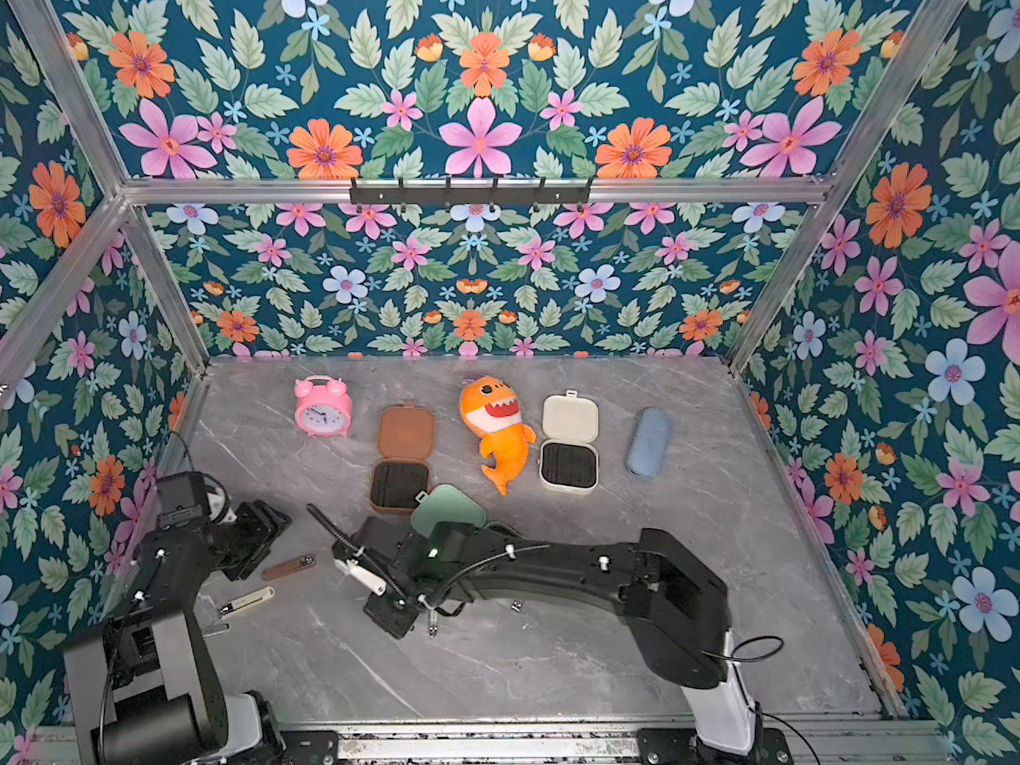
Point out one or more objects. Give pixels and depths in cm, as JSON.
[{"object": "cream open clipper case", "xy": [569, 448], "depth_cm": 106.3}, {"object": "orange shark plush toy", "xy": [490, 409], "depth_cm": 103.1}, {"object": "pink alarm clock", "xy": [323, 405], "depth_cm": 104.2}, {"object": "blue closed case", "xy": [652, 430], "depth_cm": 108.8}, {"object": "gold nail file", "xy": [234, 607], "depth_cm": 87.8}]
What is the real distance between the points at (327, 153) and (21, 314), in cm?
49.8
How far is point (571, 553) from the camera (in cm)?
54.7
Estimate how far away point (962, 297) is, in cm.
73.6
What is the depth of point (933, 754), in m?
0.781
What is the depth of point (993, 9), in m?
0.696
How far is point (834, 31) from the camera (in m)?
0.783
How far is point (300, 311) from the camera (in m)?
1.165
